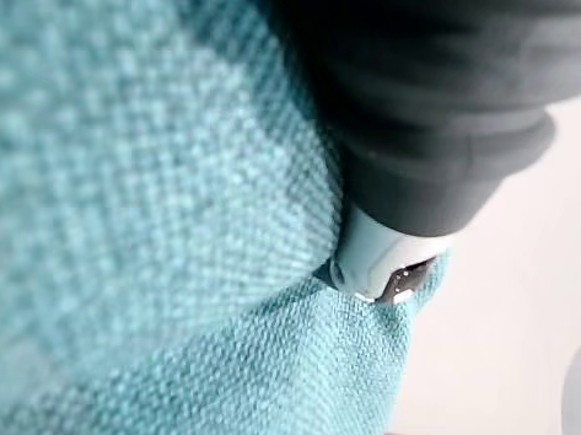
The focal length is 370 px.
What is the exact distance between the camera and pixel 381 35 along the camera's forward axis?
0.059 metres

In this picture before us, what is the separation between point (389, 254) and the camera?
0.084 meters

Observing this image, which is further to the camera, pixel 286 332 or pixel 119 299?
pixel 286 332

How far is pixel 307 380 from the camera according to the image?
0.327 feet

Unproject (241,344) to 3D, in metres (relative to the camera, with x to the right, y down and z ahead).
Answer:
(-0.011, 0.029, 0.089)

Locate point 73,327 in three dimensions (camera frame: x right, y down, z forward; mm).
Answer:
(-35, 18, 62)

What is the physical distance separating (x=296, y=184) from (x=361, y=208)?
0.015 m

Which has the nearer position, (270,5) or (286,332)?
(270,5)

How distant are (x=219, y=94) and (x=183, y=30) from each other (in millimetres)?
11

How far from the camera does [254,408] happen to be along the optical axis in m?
0.089

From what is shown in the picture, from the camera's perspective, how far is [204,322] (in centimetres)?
7.7

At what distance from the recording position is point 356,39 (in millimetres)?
62

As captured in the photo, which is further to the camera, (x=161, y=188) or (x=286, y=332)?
(x=286, y=332)

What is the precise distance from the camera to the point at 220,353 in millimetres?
87

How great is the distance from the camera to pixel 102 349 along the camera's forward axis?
0.217 feet

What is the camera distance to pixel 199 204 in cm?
6.5

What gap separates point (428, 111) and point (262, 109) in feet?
0.097

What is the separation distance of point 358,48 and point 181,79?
0.099 feet

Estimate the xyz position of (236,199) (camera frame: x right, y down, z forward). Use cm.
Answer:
(-1.0, -0.4, 7.0)

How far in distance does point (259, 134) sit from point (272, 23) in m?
0.020

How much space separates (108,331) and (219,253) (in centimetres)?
2.2
